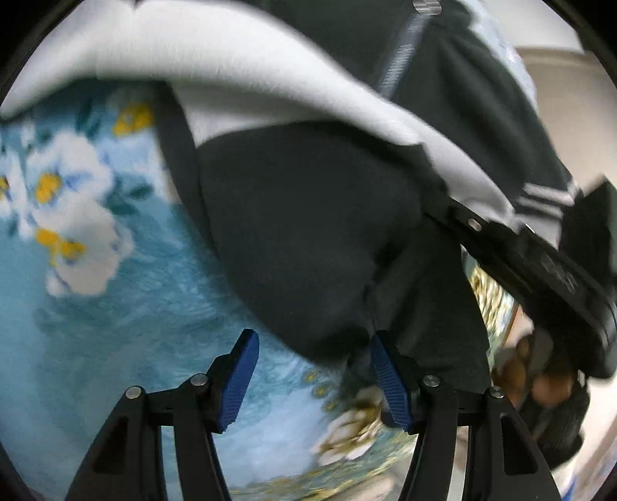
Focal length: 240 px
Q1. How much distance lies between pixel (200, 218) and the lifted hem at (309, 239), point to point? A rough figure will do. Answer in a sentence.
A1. They're about 6 cm apart.

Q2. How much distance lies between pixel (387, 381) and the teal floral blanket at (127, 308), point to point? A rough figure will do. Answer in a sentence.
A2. They're about 15 cm apart.

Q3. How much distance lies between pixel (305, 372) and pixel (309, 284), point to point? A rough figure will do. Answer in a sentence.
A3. They're about 9 cm apart.

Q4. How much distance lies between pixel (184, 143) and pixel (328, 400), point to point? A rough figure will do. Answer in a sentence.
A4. They're about 25 cm apart.

